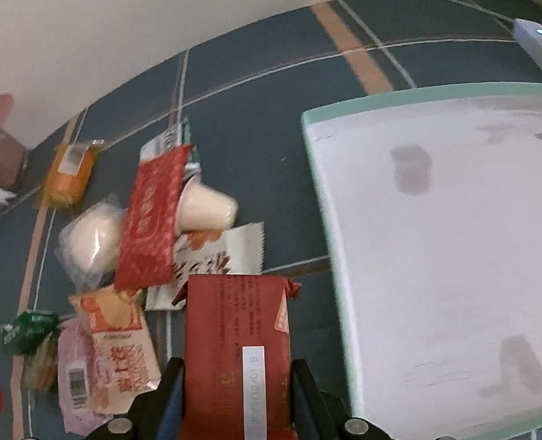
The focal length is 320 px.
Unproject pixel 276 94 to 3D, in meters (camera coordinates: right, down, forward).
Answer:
(0.008, -0.126, 0.301)

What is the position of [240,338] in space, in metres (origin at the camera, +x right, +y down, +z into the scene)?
(-0.010, 0.040, 0.101)

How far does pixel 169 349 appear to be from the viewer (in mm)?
207

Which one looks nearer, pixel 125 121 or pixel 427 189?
pixel 427 189

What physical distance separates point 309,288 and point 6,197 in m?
0.52

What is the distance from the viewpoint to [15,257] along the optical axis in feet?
1.14

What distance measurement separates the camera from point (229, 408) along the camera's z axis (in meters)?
0.09

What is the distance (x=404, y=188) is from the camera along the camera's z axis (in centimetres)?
21.0

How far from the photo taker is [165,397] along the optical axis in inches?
3.00

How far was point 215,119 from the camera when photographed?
0.31 metres

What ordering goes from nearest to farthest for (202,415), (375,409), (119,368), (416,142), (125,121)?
(202,415)
(375,409)
(119,368)
(416,142)
(125,121)

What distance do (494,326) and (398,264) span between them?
0.245ft

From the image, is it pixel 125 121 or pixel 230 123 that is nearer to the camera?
pixel 230 123

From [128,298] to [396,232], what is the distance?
7.61 inches

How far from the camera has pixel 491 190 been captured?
189mm

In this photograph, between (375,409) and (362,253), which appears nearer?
(375,409)

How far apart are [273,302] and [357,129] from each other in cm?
18.1

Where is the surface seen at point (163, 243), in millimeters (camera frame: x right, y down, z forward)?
(-73, 15, 208)

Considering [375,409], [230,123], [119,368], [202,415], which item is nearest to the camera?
[202,415]

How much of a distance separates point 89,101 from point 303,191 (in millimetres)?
446

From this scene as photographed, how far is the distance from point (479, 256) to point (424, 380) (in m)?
0.09

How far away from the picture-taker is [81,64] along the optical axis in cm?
40.2

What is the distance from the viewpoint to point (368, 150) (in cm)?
23.4
